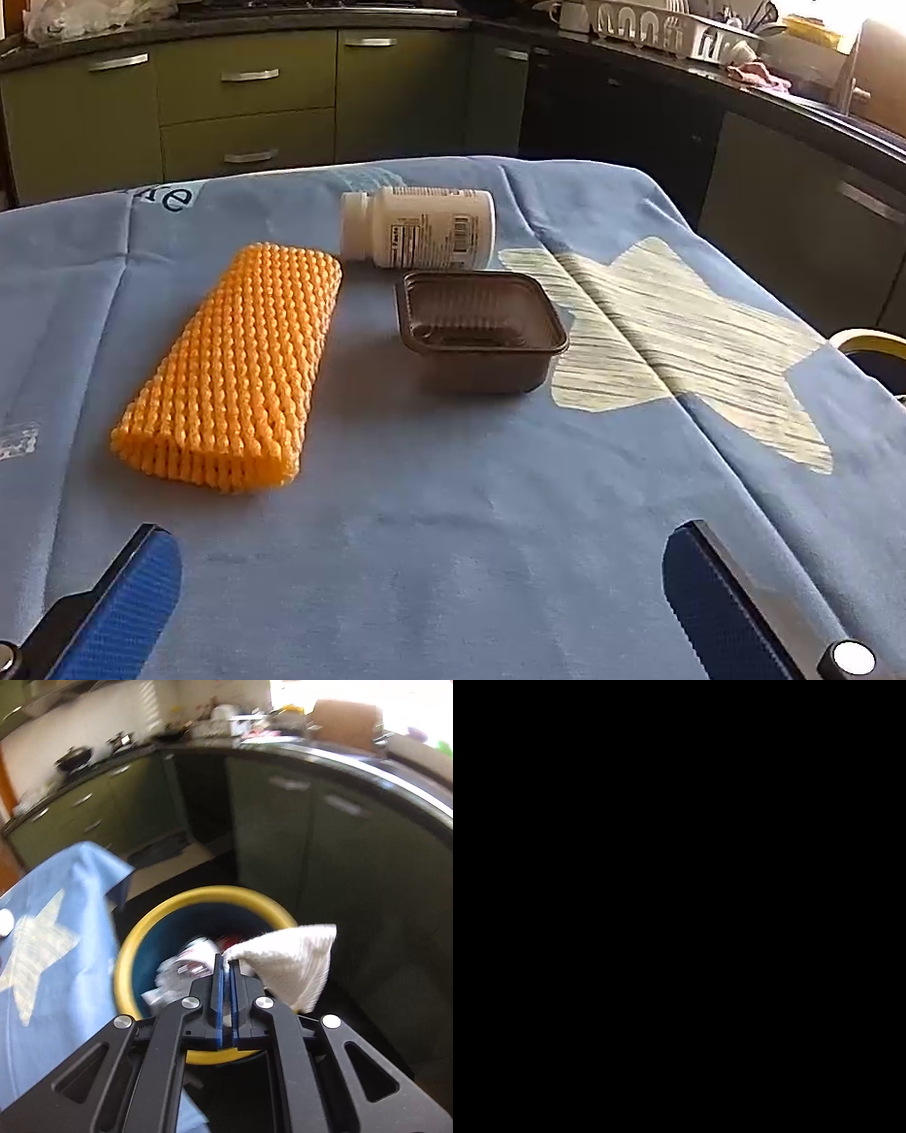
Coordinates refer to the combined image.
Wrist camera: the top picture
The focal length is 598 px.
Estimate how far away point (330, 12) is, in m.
1.305
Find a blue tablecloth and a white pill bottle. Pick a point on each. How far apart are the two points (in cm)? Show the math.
Blue tablecloth: at (420, 506), depth: about 20.2 cm
White pill bottle: at (420, 228), depth: about 31.1 cm
Difference in the image plane: about 12.2 cm
Depth difference = 31.1 - 20.2 = 10.9 cm
Straight-line distance = sqrt(difference in the image plane^2 + depth difference^2) = sqrt(12.2^2 + 10.9^2) = 16.4 cm
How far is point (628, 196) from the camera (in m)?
0.442
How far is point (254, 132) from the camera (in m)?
1.405
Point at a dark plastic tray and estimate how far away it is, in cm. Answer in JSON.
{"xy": [477, 326], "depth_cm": 26.2}
